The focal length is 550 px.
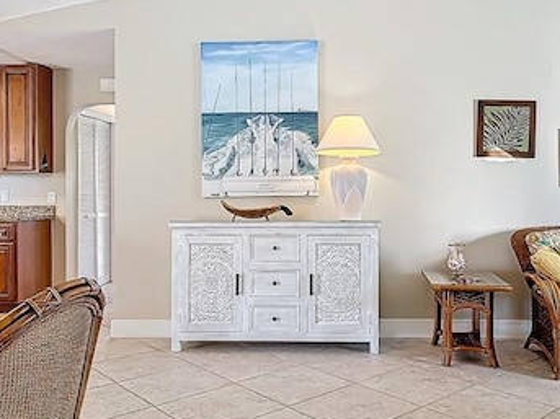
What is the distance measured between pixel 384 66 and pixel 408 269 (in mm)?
1689

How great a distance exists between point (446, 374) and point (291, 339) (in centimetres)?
115

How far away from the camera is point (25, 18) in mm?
4846

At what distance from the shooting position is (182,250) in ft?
13.8

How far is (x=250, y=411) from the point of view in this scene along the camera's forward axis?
309 centimetres

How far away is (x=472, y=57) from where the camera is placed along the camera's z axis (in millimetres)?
4291

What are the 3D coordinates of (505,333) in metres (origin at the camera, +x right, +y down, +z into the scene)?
(1.83, 1.00, 4.34)

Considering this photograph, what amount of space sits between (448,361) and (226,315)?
1.62 metres

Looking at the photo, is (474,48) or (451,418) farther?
(474,48)

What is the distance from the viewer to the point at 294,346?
4261 mm

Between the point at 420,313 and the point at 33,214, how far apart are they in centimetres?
431

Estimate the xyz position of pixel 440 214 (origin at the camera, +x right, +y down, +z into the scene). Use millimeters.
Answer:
(1317, 37, 4397)

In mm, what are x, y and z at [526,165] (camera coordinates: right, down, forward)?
(2023, -360, 4285)

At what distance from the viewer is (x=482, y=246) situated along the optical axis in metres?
4.37

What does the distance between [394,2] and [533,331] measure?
9.27 ft

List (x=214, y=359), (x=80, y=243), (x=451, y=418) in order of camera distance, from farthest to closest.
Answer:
(x=80, y=243), (x=214, y=359), (x=451, y=418)

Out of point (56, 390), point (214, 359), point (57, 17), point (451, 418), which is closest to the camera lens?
point (56, 390)

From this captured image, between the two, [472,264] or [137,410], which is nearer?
[137,410]

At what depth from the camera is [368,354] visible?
13.2 feet

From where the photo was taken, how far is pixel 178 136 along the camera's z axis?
184 inches

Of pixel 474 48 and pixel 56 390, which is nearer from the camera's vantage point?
pixel 56 390

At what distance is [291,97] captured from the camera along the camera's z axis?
4456 millimetres

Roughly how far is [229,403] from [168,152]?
2227 millimetres
